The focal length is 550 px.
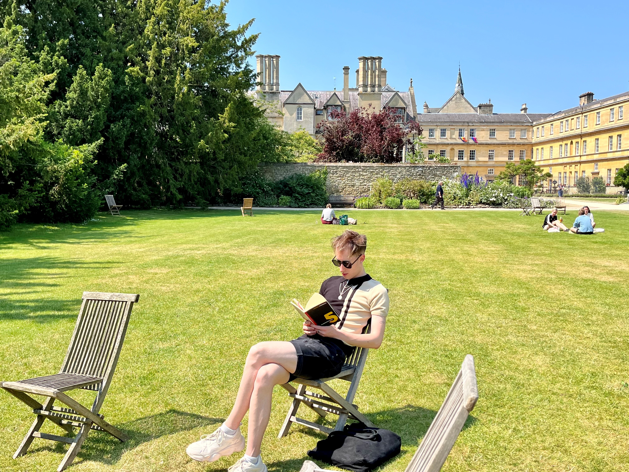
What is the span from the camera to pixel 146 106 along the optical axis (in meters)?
27.9

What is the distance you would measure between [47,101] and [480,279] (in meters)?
22.9

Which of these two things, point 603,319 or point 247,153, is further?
point 247,153

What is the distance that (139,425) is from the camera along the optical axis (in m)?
4.21

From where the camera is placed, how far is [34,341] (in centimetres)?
607

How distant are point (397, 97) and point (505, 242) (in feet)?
193

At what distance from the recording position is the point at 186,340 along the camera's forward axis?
20.5ft

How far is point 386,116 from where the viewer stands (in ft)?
127

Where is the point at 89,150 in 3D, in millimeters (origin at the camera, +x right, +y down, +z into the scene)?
(-8921, -3402, 21609)

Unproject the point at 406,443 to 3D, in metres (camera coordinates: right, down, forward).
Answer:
(0.67, 1.51, 3.98)

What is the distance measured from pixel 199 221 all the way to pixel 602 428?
67.0 ft

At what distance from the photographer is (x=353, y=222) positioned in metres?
20.6

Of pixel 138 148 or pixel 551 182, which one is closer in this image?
pixel 138 148

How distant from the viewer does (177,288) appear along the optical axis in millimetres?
8953

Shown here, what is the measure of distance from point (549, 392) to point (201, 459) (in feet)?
10.2

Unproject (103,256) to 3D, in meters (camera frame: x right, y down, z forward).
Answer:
(-4.85, 0.46, 12.51)

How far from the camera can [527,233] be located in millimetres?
17859

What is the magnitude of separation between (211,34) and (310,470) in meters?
31.9

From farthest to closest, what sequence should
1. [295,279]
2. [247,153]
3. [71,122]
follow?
[247,153]
[71,122]
[295,279]

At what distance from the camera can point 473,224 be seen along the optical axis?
21.2m

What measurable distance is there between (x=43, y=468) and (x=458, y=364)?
3787 mm

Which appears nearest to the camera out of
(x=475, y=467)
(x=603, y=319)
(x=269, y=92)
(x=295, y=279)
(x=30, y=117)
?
(x=475, y=467)

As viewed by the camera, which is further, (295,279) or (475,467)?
(295,279)
